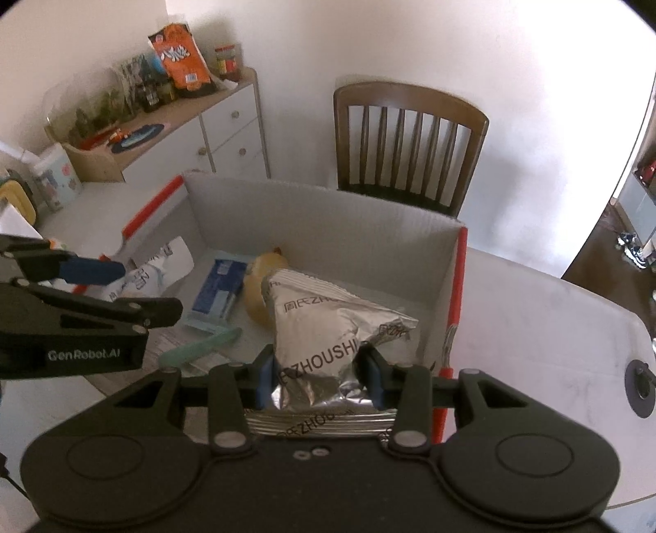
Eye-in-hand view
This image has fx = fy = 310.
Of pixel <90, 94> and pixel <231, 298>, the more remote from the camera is pixel <90, 94>.
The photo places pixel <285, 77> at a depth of 82.8 centimeters.
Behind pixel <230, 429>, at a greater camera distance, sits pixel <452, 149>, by 73.4 centimeters.
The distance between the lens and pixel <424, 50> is 63.3 centimeters.
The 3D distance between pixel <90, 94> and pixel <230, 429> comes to 93.5 centimeters.
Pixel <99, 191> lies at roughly 48.9 centimeters from the camera.
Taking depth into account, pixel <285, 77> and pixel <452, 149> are 57.3 centimeters apart.
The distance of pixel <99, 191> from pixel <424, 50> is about 88.4 centimeters.
